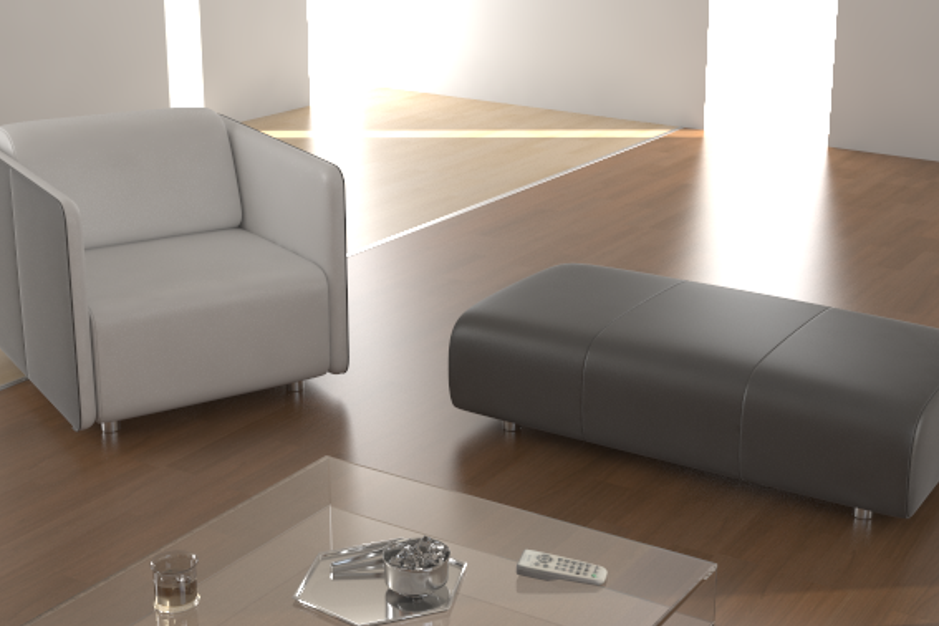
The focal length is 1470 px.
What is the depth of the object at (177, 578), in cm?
248.1
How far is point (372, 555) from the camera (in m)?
2.61
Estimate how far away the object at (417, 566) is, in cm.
255.2
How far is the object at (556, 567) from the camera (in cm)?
261.3
